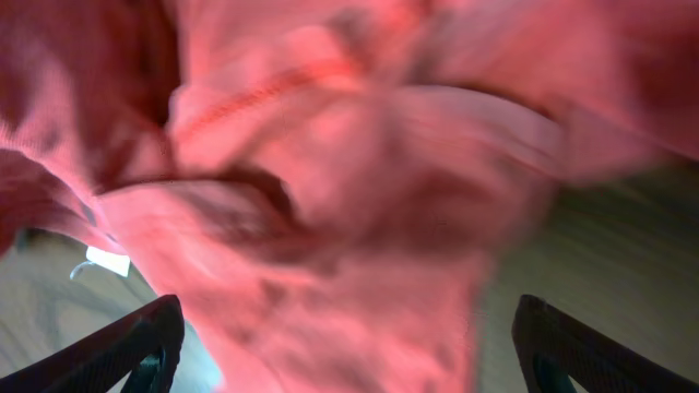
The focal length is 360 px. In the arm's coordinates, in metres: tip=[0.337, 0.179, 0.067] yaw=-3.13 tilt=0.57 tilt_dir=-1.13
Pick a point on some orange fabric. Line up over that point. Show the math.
Orange fabric: at (317, 271)
Where the gripper would land: (384, 286)
Gap right in the image ≈ -0.030 m
Gap up in the image ≈ 0.005 m
Image right, in the arm's axes = (cos(yaw), sin(yaw)) = (cos(-3.13), sin(-3.13)) = (-1.000, -0.012)
Image up, in the arm's axes = (-sin(yaw), cos(yaw)) = (0.012, -1.000)
Move = gap right · image right + gap up · image up = -0.030 · (-1.000, -0.012) + 0.005 · (0.012, -1.000) = (0.030, -0.005) m
New position = tip + move = (0.337, 0.179) + (0.030, -0.005) = (0.367, 0.174) m
Length of the move = √(0.030² + (-0.005)²) = 0.030 m
Lined up already (within 0.02 m)? 0.030 ≥ 0.02, so no
